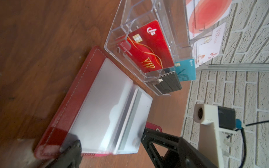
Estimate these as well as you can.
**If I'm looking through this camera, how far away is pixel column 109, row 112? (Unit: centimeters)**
11.5 cm from the camera.

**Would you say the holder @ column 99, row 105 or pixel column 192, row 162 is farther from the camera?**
Probably the holder @ column 99, row 105.

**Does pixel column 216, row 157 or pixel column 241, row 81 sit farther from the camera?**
That's pixel column 241, row 81.

